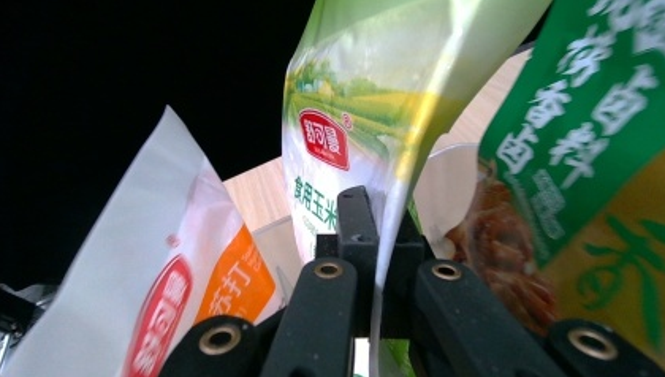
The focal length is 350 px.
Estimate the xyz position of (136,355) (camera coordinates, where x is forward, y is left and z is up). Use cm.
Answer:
(10.5, 6.0, -5.2)

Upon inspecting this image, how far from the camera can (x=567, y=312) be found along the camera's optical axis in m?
0.14

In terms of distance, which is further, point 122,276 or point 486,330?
point 122,276

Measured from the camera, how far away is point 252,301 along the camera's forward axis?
17.7 centimetres

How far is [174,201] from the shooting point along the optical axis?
14.2 centimetres

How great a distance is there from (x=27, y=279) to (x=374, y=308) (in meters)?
1.34

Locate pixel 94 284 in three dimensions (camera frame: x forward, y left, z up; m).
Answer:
(0.103, 0.072, -0.029)

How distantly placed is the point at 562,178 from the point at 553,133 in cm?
2.5

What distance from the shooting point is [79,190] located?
846 millimetres

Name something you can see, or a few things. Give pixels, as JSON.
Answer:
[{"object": "pouch", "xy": [353, 118]}]

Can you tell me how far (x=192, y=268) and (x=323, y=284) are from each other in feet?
0.30

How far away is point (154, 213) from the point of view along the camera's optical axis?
13.1 centimetres

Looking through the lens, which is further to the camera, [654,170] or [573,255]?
[573,255]

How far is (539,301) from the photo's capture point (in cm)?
15.8

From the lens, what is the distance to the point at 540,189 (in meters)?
0.17

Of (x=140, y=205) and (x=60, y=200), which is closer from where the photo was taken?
(x=140, y=205)

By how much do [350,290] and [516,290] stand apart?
0.477 ft

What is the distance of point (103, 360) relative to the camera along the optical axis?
0.10 metres
